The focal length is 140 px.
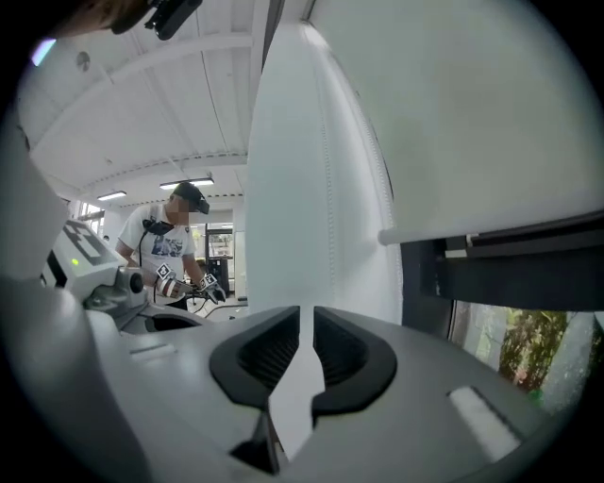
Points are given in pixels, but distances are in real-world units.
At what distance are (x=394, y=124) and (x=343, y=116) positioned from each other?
0.11 m

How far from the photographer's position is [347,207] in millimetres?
180

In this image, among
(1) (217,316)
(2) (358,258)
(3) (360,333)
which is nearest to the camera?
(3) (360,333)

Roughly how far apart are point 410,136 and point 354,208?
12.0 cm

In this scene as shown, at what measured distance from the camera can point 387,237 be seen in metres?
0.17

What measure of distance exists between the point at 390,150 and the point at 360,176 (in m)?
0.06

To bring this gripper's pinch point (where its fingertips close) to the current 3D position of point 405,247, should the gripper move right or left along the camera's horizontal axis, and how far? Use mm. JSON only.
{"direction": "right", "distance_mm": 165}

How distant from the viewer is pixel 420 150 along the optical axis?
12.0cm

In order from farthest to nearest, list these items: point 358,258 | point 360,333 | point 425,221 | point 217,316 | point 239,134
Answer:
point 239,134
point 217,316
point 358,258
point 425,221
point 360,333

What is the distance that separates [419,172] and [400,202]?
4.4 centimetres

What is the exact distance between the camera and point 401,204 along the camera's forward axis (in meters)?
0.16

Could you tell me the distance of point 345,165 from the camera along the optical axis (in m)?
0.19

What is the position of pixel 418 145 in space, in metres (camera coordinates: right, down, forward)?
(0.134, -0.109, 0.121)

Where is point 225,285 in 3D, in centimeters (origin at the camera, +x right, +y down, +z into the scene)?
(-201.8, 120.3, 328.6)

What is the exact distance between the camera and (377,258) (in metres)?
0.18

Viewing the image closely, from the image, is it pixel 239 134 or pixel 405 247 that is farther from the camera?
pixel 239 134

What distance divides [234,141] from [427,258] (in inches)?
105.67

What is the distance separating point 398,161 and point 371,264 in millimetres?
142

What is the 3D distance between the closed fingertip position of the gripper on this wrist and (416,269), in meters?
0.20

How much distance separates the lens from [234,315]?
79.1cm

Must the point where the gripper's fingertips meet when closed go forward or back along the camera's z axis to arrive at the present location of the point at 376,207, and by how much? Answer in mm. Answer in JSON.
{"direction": "forward", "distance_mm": 86}

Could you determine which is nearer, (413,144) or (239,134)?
(413,144)

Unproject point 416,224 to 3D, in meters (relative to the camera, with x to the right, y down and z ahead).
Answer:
(0.128, -0.017, 0.136)

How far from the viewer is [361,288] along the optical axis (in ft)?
0.57

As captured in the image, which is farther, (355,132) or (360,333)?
(355,132)

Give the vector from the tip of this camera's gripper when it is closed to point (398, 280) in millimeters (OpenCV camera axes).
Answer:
(155, 13, 86)

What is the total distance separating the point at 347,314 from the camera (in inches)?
3.52
